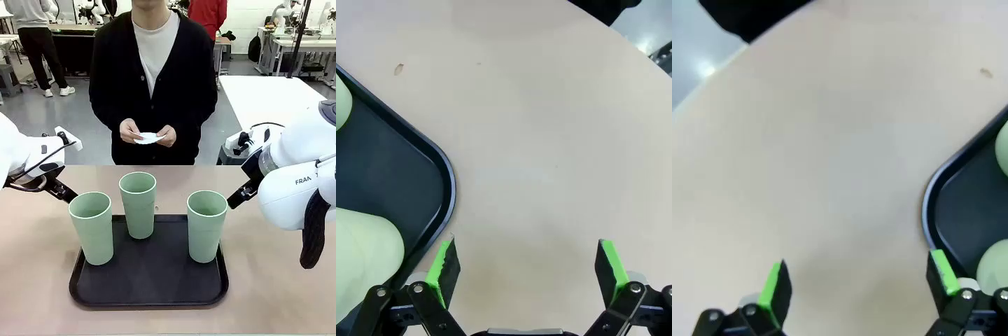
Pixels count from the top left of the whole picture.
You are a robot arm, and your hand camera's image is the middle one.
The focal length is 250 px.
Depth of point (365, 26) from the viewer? Around 28.3 cm
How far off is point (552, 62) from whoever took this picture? Around 28.5 cm
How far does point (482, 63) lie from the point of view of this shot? Around 27.8 cm
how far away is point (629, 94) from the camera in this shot Around 28.5 cm
